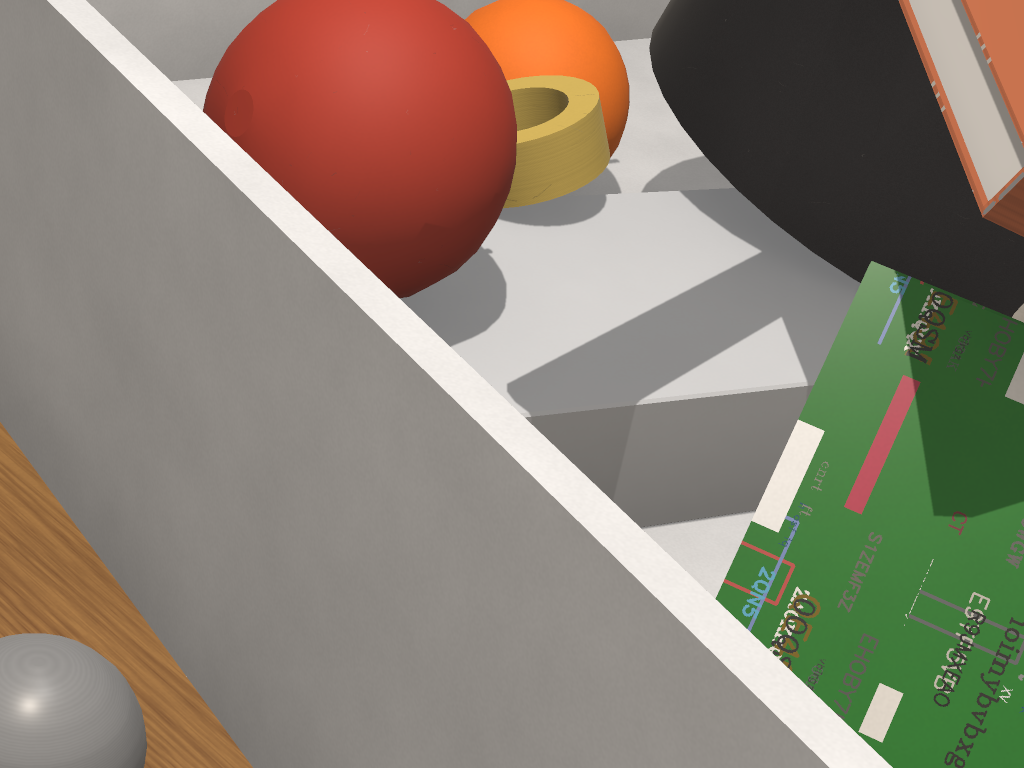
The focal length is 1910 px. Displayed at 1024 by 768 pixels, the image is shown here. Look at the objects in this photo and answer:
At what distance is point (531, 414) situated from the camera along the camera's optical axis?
460 mm

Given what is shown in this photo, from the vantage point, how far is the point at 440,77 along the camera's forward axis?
44.2cm

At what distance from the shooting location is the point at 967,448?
39.1 cm

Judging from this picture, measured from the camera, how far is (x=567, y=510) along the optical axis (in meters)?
0.298

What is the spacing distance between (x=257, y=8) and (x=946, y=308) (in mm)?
353

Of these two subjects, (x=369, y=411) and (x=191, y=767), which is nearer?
(x=369, y=411)

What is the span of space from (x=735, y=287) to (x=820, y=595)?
166 millimetres

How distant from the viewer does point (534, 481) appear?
30.4 centimetres

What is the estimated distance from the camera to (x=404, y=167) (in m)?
0.437

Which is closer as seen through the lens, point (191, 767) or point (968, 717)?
point (968, 717)

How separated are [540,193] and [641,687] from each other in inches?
10.43

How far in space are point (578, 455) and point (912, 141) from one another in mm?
133

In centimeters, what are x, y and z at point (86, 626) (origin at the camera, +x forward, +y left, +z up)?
(43.2, 9.7, -5.5)

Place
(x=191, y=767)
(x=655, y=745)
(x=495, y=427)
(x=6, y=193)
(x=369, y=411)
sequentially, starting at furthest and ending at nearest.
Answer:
1. (x=6, y=193)
2. (x=191, y=767)
3. (x=369, y=411)
4. (x=495, y=427)
5. (x=655, y=745)

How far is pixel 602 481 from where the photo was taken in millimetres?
485

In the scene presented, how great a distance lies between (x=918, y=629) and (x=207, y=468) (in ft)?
0.490

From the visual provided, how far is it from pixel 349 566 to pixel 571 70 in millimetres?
289

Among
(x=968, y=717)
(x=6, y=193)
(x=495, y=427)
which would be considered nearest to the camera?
(x=495, y=427)

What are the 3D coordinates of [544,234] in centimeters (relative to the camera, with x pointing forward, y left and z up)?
(54.0, -0.9, 4.2)

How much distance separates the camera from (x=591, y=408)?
1.537ft

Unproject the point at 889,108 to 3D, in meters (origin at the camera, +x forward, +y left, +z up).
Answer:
(0.520, -0.103, 0.075)

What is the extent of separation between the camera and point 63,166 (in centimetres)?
43.1

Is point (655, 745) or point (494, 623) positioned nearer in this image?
point (655, 745)
